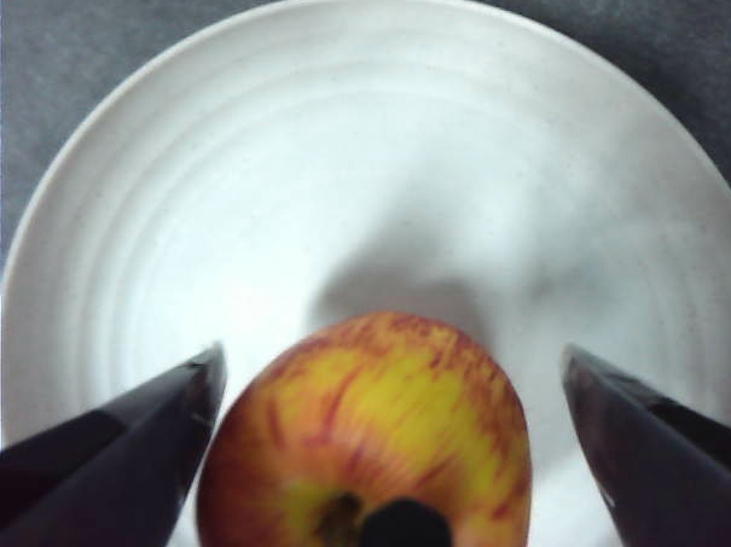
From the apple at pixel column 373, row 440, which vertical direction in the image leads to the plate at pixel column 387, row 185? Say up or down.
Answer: up
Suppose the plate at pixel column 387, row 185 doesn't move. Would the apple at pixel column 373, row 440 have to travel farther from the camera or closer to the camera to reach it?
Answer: farther
